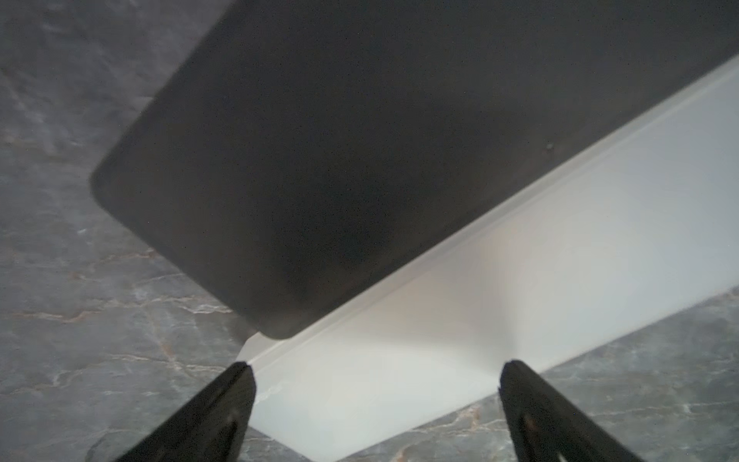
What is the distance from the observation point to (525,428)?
8.4 cm

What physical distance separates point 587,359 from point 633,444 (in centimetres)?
11.7

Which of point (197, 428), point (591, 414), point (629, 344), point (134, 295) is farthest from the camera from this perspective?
point (591, 414)

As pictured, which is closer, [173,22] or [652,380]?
[173,22]

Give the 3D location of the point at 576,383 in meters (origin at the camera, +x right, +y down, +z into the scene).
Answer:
(0.121, 0.086, 0.152)

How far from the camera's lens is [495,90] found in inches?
2.24

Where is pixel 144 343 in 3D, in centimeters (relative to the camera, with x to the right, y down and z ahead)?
(-11.1, 5.4, 12.7)

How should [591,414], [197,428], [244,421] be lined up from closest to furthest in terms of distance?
[197,428], [244,421], [591,414]

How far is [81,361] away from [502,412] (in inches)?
9.47

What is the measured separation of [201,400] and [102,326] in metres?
0.091

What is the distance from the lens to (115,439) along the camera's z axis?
16.9 cm

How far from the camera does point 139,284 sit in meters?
0.110

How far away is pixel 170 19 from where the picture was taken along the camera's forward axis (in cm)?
7.0

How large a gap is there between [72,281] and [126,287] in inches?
0.88

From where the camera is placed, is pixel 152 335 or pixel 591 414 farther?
pixel 591 414

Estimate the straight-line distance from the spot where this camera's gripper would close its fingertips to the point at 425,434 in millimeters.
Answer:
115

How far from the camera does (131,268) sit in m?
0.106

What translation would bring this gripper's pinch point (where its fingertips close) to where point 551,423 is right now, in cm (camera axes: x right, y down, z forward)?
(5.0, 0.1, -2.3)

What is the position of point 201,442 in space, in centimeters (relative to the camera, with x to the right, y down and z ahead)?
(-4.7, 5.6, 7.1)

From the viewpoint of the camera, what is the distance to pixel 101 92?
0.077 metres

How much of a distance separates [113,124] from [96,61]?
0.63 inches

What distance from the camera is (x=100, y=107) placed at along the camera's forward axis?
0.079 meters

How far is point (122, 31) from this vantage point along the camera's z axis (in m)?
0.071

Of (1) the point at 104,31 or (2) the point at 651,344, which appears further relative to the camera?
(2) the point at 651,344

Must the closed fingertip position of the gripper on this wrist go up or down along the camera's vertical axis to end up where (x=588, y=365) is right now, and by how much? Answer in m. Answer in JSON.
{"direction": "down", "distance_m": 0.021}

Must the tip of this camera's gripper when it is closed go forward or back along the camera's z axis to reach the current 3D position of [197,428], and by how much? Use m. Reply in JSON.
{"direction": "back", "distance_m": 0.026}
